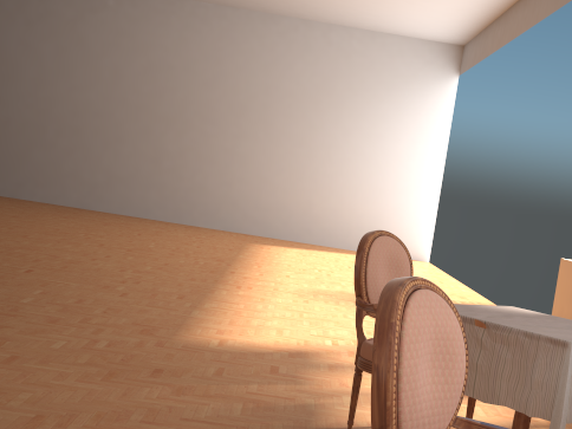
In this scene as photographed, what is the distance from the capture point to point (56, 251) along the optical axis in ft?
35.9

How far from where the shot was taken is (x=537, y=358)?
383 cm

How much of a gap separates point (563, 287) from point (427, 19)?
29.7ft

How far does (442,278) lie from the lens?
51.1ft

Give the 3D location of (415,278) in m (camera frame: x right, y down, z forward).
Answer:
(0.28, 0.14, 2.28)

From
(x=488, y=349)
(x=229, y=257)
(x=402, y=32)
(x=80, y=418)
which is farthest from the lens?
(x=402, y=32)

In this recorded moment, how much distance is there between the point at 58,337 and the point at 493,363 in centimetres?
299

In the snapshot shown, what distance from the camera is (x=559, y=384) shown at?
375 cm

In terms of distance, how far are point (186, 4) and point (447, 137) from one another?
528cm

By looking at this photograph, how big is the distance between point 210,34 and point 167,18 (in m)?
0.83

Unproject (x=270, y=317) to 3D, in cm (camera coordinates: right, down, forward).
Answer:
(-12, 81, 831)

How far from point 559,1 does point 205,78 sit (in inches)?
343

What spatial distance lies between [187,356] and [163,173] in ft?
43.3

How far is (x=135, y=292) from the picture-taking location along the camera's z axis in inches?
338

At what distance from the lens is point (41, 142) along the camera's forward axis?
62.7 feet

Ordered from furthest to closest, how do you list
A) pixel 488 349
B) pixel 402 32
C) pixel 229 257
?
pixel 402 32
pixel 229 257
pixel 488 349

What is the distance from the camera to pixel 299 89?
1902cm

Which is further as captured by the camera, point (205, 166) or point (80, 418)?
point (205, 166)

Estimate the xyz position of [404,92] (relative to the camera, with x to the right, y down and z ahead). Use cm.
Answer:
(216, -221, 1898)

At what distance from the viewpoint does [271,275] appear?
1180 cm

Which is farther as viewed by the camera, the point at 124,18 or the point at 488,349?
the point at 124,18

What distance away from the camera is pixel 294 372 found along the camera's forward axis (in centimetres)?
606

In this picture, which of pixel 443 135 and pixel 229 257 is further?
pixel 443 135
